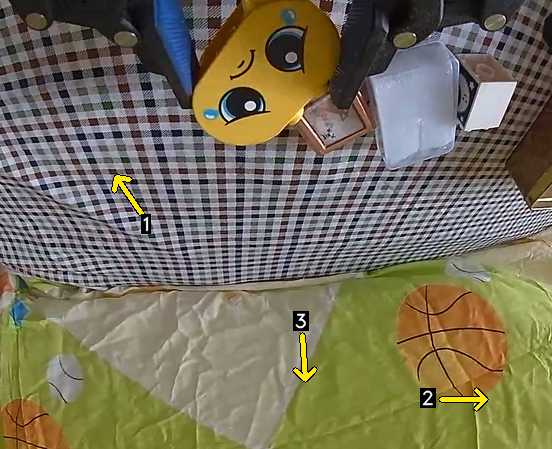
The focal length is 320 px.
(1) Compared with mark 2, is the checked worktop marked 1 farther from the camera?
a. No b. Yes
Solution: a
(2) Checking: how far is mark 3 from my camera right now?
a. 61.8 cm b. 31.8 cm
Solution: b
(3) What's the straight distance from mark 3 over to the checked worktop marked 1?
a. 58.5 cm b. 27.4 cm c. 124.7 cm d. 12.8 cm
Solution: b
